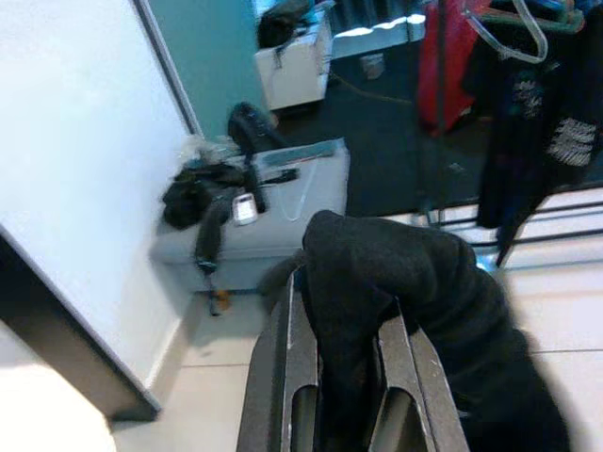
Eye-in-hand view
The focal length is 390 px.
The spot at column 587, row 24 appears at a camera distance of 0.61 m.
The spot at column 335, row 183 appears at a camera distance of 1.07 m.
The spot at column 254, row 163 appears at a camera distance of 1.22 m.
